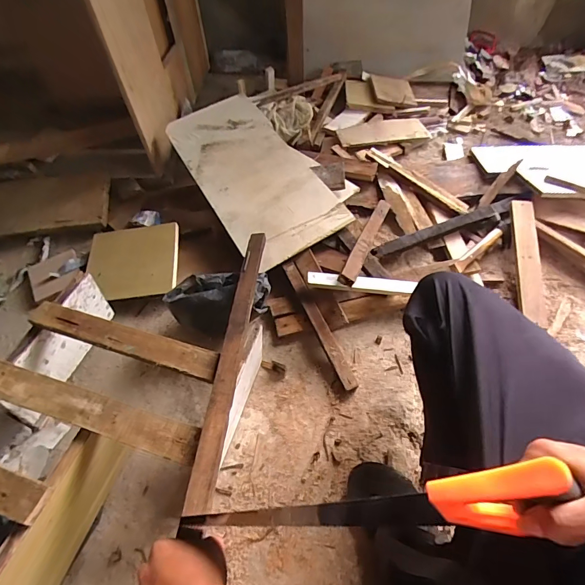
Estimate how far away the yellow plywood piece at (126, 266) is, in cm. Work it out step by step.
Endpoints: (87, 262), (178, 262)
Real span ≈ 22.1 cm
Span in pixels = 178 - 87 = 91 px
Focal length ≈ 370 px
Depth = focal length × real span / span in pixels = 370 × 22.1 / 91 = 89.9 cm
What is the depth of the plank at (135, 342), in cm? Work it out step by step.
Endpoints: (32, 310), (216, 369)
Real span ≈ 31.6 cm
Span in pixels = √((216 - 32)² + (369 - 310)²) = 193 px
Depth = focal length × real span / span in pixels = 370 × 31.6 / 193 = 60.6 cm
